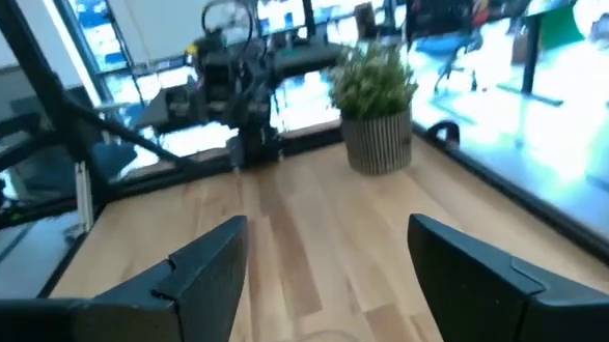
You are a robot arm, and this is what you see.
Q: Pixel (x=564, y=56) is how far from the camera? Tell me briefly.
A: The range from the camera to pixel (x=564, y=56) is 369.3 centimetres.
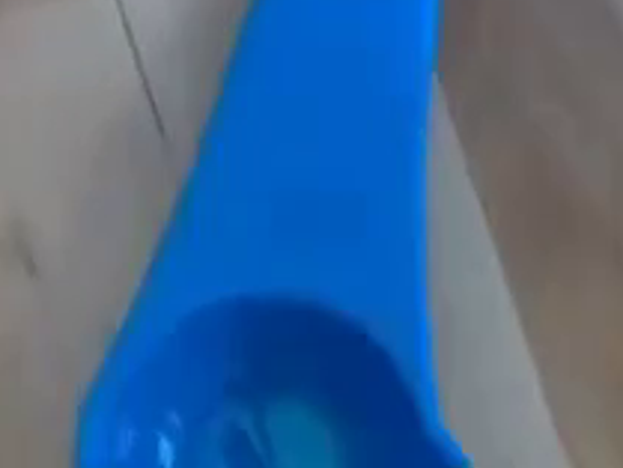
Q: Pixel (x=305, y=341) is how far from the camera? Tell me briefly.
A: The range from the camera to pixel (x=305, y=341) is 14.6 centimetres.
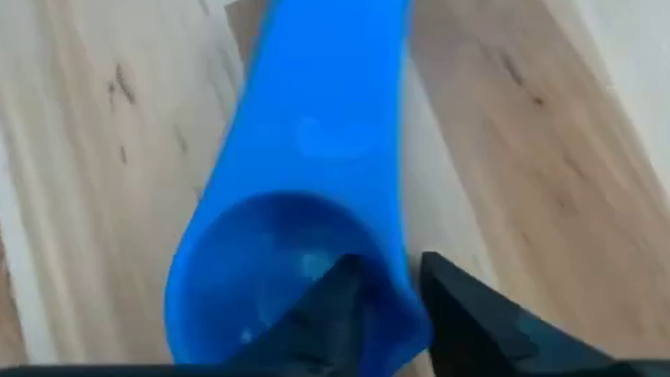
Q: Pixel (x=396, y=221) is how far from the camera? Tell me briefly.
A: The range from the camera to pixel (x=396, y=221) is 9.7 centimetres.
